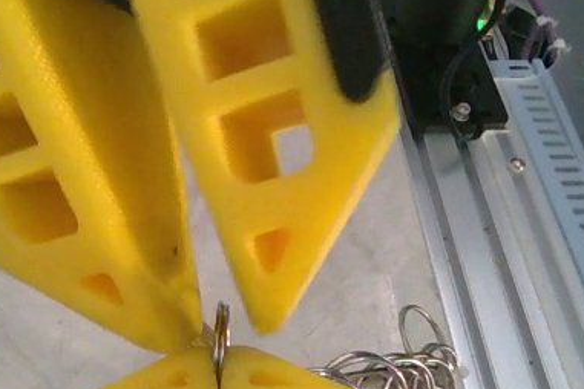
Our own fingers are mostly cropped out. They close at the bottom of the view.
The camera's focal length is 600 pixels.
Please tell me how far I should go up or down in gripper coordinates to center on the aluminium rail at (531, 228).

down 0.137 m

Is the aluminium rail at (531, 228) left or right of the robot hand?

right

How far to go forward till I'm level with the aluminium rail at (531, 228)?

0.252 m

